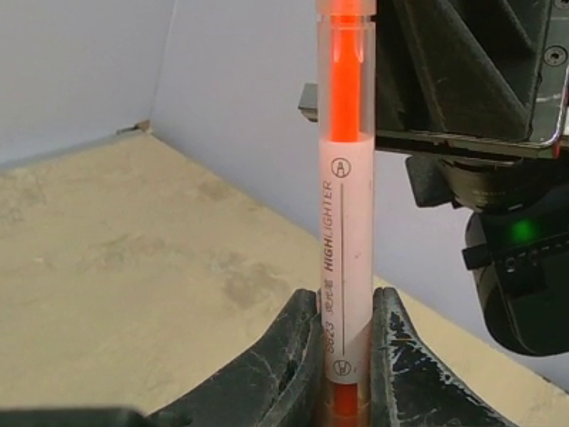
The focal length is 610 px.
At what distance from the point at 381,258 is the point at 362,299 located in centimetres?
69.0

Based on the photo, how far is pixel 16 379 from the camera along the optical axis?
0.512 metres

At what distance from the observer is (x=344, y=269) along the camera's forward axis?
0.357 ft

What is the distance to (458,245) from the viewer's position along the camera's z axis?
0.723 m

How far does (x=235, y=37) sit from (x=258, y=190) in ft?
0.680

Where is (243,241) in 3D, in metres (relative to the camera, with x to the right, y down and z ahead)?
(-0.044, 0.033, 0.750)

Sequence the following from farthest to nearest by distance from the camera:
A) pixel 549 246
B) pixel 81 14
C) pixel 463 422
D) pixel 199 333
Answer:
pixel 81 14 → pixel 199 333 → pixel 549 246 → pixel 463 422

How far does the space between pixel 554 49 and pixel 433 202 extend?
132 mm

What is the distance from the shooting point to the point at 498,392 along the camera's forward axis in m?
0.641

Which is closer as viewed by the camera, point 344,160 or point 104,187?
point 344,160

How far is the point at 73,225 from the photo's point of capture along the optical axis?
0.689 meters

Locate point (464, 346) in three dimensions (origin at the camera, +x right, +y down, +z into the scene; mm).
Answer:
(210, 155, 692)

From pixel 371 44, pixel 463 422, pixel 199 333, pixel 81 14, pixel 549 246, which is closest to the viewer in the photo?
pixel 463 422

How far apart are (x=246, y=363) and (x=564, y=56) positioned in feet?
0.371

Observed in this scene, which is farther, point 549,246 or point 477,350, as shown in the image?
point 477,350

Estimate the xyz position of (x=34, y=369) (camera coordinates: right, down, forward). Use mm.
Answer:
(-194, 123, 524)

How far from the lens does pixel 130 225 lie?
715 mm

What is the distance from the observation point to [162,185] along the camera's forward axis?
0.802 m

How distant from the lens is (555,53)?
0.150m

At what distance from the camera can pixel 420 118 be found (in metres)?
0.149

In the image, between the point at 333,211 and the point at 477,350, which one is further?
the point at 477,350

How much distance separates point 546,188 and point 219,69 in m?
0.668

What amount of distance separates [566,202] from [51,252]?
53.0cm
